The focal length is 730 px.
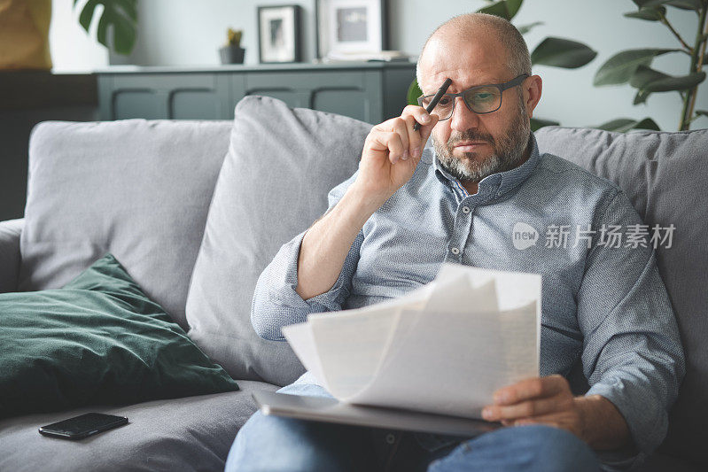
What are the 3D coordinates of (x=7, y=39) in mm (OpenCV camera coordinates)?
(-1361, -773, 2866)

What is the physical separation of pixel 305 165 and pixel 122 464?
0.73 metres

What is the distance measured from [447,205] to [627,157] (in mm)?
361

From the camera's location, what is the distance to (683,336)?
121cm

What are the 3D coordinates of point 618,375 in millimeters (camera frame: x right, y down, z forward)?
(388, 206, 1071)

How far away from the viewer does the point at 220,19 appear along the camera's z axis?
3.47 metres

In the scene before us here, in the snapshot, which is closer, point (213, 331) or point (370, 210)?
point (370, 210)

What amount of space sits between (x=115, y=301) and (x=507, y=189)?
0.85 meters

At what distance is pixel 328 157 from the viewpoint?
1.59 metres

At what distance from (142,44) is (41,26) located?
0.78 meters

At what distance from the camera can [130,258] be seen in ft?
5.65

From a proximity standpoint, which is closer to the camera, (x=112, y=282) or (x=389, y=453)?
(x=389, y=453)

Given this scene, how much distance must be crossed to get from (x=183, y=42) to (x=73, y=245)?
2057 mm

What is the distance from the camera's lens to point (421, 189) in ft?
4.50

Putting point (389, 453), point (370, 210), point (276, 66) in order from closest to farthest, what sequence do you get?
1. point (389, 453)
2. point (370, 210)
3. point (276, 66)

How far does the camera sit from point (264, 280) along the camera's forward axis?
1317mm

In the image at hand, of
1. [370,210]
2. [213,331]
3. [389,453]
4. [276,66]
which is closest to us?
[389,453]

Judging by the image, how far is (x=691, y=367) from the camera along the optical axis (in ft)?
3.90

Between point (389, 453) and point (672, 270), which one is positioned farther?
point (672, 270)

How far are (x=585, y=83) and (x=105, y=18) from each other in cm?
190

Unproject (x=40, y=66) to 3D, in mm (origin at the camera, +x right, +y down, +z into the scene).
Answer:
(-1287, -695, 2995)

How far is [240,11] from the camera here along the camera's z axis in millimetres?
3412

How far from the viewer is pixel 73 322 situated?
1.41 meters
